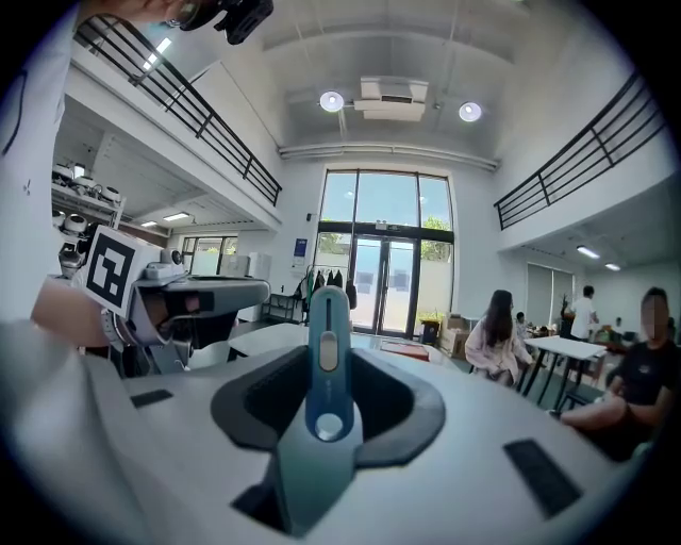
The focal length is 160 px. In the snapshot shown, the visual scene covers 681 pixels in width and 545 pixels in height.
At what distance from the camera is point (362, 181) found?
4052 millimetres

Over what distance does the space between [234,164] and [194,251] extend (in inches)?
174.50

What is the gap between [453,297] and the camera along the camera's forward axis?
325.0 centimetres

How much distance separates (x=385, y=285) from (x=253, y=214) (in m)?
3.388

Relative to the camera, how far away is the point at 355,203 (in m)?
3.990

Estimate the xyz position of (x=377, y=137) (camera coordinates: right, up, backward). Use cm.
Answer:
(117.1, 365.8, -352.0)

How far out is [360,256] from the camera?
3927 millimetres

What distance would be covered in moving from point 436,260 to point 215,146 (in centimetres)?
515.5

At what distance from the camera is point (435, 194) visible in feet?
12.011

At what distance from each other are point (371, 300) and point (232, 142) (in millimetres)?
4577

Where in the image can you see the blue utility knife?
[326,319]

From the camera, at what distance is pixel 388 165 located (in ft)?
12.163

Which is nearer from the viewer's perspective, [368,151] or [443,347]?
[443,347]

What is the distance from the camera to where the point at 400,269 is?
372.6 centimetres

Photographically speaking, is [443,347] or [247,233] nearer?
[443,347]

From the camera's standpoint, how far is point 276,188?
3.963 m

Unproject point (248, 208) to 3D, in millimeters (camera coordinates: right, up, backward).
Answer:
(-1722, 1306, -2891)
